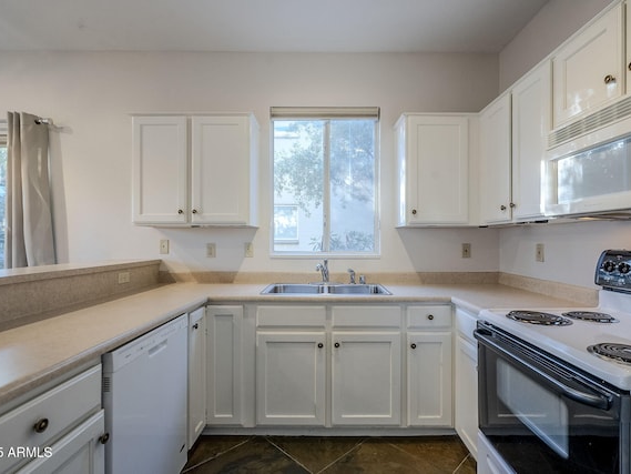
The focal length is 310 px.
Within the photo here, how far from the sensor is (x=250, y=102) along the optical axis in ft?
8.49

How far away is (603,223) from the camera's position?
153cm

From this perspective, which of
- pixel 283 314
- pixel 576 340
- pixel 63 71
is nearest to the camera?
pixel 576 340

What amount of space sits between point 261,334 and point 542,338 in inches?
56.9

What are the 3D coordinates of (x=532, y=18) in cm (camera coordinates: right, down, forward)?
(151, -152, 209)

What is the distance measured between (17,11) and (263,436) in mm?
3318

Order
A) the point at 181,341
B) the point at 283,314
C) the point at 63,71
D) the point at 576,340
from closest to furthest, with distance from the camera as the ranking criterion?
the point at 576,340
the point at 181,341
the point at 283,314
the point at 63,71

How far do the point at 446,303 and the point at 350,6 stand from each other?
2023 millimetres

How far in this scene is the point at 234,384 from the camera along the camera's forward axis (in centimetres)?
192

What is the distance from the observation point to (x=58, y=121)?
8.72 feet

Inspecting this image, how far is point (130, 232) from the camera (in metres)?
2.65

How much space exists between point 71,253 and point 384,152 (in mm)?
2744

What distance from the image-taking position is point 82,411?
3.21 feet

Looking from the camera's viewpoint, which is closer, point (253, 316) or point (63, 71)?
point (253, 316)

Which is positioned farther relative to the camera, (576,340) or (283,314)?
(283,314)

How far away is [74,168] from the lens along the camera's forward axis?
2.67 meters

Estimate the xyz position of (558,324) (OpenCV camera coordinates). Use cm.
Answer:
(100, 36, 123)

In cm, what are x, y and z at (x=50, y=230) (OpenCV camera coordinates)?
(-215, -5, 261)

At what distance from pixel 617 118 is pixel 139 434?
214 cm

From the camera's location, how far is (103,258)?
2652 millimetres

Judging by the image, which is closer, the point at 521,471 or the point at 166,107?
the point at 521,471

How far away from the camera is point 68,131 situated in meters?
2.66

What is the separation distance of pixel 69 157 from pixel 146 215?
1.07 m
